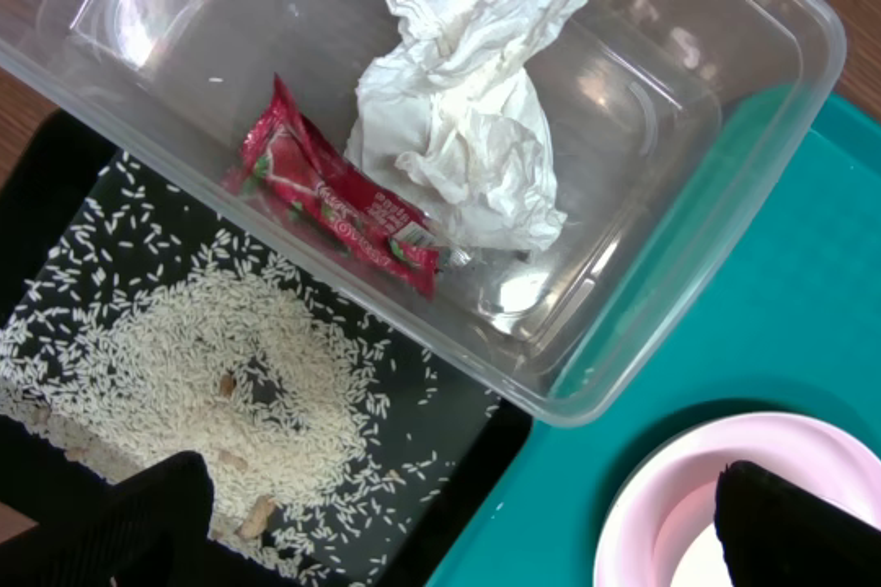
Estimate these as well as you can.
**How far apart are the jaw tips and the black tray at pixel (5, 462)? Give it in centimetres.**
about 32.0cm

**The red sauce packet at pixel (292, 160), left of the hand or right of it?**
left

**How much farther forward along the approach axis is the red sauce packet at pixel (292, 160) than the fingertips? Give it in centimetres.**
about 18.8cm

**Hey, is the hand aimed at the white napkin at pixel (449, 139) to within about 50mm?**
yes

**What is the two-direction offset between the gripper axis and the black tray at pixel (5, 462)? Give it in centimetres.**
left by 25.1cm; down by 13.6cm

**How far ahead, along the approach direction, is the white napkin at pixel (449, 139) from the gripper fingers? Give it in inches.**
about 7.4in

